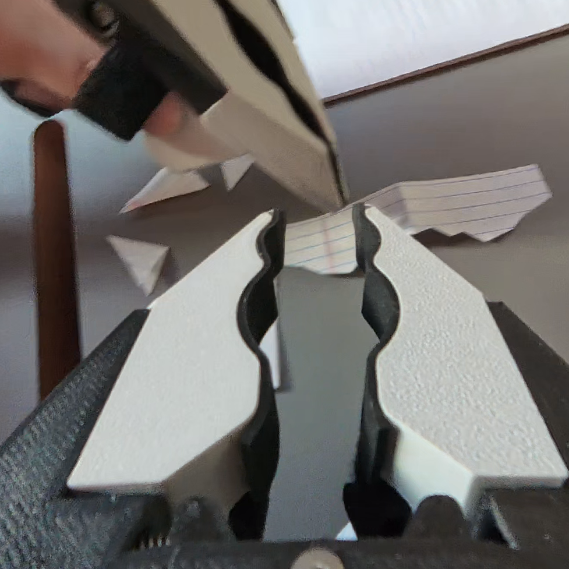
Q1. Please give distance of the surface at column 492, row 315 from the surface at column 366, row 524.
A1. 4.3in.

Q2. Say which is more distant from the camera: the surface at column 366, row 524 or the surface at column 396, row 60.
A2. The surface at column 396, row 60.

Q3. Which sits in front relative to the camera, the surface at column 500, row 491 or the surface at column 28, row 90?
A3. The surface at column 500, row 491.

